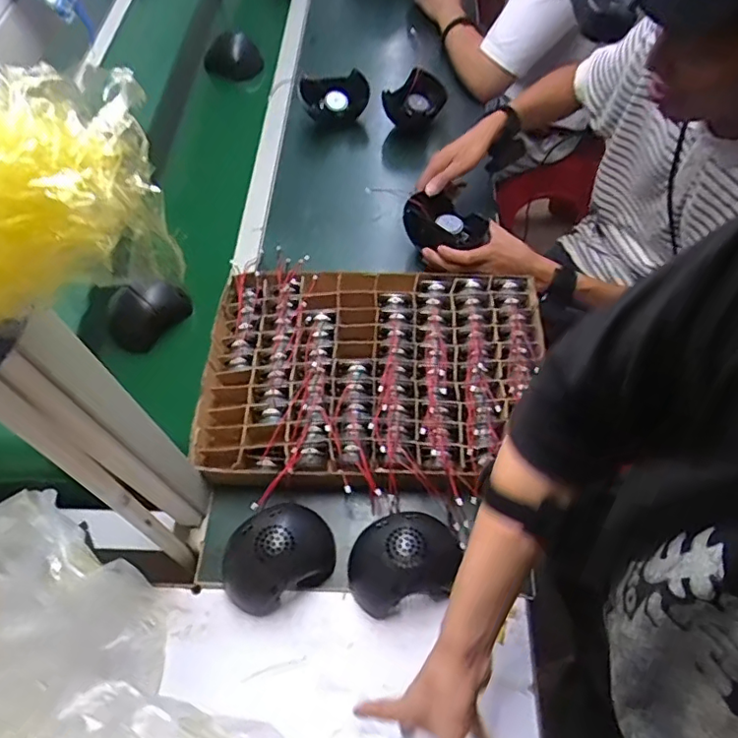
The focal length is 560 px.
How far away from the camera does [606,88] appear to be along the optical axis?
893 millimetres

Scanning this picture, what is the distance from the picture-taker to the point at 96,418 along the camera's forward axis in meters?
0.450

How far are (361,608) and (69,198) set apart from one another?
52.9cm

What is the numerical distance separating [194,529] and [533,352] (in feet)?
1.618

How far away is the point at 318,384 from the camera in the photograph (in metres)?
0.737

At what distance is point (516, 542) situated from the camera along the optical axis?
436 millimetres

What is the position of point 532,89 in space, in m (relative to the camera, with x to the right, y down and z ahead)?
(0.327, -0.558, 1.107)

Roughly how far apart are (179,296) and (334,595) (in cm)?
49.6

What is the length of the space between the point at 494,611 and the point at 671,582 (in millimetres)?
168

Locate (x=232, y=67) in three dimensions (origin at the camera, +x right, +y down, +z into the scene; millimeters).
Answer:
(-299, -661, 1217)

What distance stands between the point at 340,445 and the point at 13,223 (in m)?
0.486

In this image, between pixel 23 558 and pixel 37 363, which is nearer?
pixel 37 363

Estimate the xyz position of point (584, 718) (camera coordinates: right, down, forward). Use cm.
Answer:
(44.6, 72.2, 114.6)

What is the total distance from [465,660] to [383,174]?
34.96 inches

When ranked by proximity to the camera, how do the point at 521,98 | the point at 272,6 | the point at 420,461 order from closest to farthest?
1. the point at 420,461
2. the point at 521,98
3. the point at 272,6

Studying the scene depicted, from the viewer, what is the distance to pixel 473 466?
670 millimetres

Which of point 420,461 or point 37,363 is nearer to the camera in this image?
point 37,363

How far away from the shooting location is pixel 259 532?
2.028 ft

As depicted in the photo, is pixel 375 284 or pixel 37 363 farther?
pixel 375 284

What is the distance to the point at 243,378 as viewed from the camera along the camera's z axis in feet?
2.461

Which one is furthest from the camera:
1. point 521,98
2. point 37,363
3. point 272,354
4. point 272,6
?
point 272,6

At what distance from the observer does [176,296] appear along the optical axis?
0.849 m

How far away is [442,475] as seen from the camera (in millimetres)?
664
